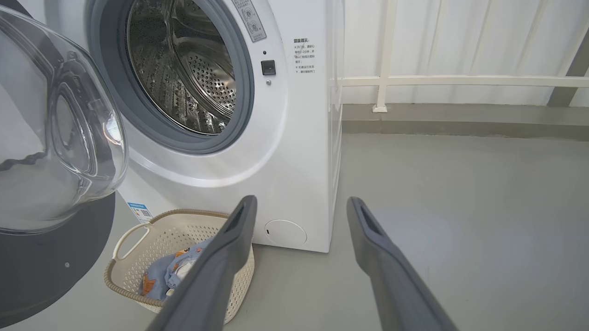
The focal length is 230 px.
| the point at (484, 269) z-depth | 20 inches. |
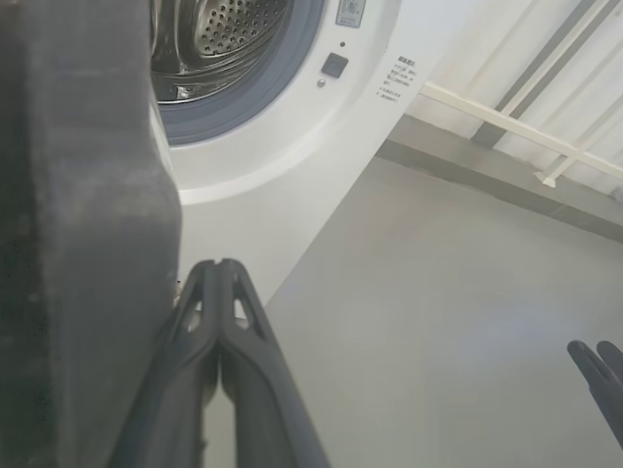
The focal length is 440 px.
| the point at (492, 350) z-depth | 40 inches. |
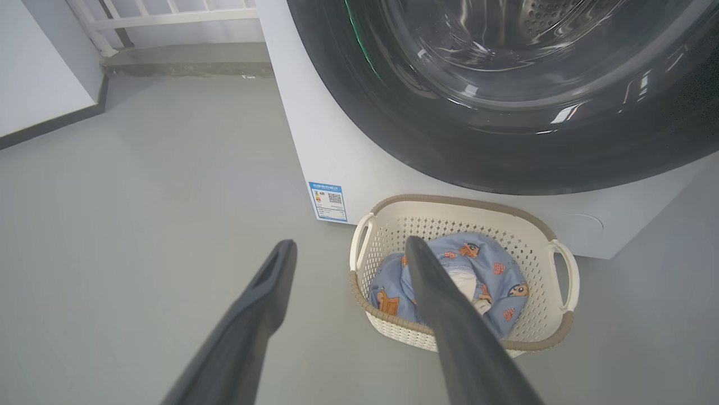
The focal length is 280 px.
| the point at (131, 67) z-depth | 47 inches. |
